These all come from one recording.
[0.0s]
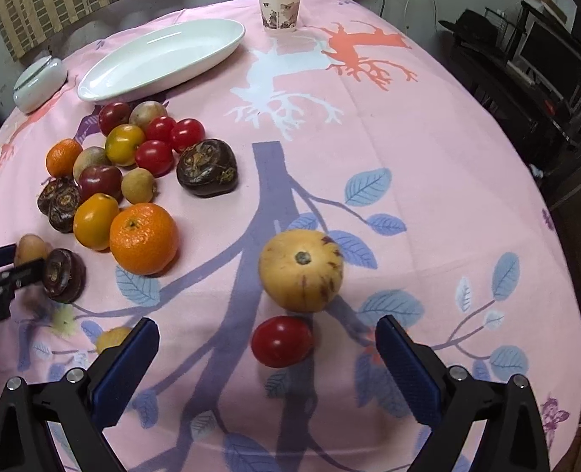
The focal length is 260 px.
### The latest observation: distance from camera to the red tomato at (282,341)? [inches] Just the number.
4.7

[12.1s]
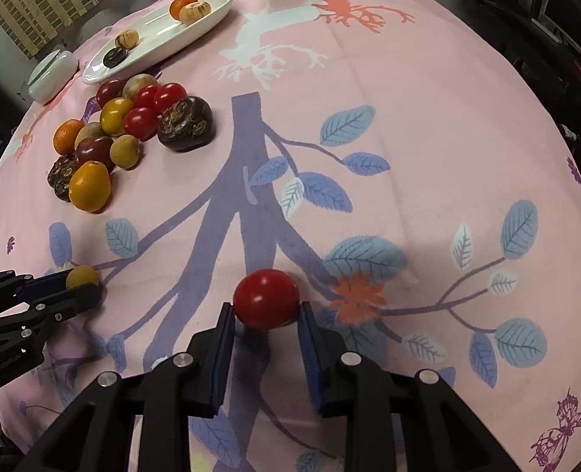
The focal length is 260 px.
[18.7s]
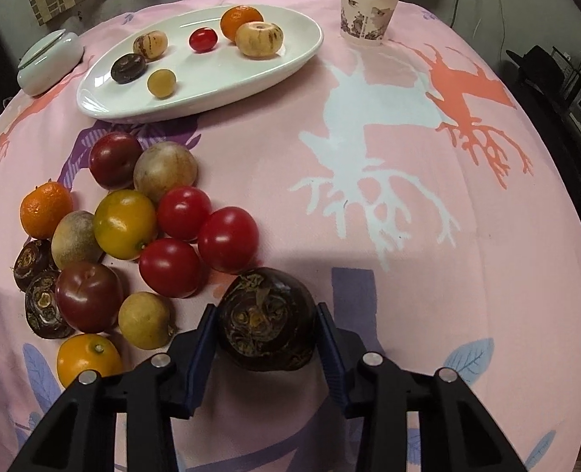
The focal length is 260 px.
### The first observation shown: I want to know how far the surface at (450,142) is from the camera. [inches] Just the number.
8.1

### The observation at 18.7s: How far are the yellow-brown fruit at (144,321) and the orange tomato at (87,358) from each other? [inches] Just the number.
1.4

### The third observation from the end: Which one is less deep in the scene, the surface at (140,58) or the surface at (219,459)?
surface at (219,459)

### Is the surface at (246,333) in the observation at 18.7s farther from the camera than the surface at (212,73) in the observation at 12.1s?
No

